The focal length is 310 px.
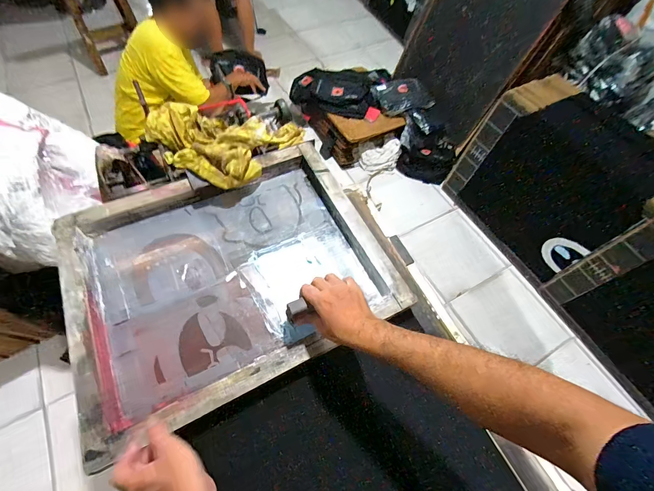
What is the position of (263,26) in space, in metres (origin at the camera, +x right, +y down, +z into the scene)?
(-0.481, -1.661, 2.380)

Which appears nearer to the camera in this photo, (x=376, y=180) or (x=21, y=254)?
(x=21, y=254)

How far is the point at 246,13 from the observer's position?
1.80m

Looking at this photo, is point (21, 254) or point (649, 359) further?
point (649, 359)

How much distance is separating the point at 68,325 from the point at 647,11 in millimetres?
2140

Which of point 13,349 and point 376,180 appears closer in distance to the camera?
point 13,349

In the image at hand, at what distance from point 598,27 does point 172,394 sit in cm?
185.9

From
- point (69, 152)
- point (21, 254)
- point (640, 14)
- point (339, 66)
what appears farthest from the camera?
point (339, 66)

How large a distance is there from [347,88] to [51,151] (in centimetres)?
129.5

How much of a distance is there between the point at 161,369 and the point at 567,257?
1.50m

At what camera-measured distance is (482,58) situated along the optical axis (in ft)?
4.56

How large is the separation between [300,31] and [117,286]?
2.47 meters

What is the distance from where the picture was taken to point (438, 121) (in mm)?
1668

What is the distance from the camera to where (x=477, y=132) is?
4.866ft

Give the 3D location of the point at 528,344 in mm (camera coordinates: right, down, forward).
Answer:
(870, 426, 1353)

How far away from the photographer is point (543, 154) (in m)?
1.39

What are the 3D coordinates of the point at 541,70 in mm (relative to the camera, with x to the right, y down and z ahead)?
(876, -714, 1282)

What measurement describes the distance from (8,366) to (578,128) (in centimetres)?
263.3

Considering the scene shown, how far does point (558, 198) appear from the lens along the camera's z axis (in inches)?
51.84

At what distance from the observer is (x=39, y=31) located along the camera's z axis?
187.8 centimetres

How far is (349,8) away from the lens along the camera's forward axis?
7.233ft

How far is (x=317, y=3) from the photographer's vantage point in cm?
223.4

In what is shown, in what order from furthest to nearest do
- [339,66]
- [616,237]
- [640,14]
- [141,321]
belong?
[339,66], [640,14], [616,237], [141,321]
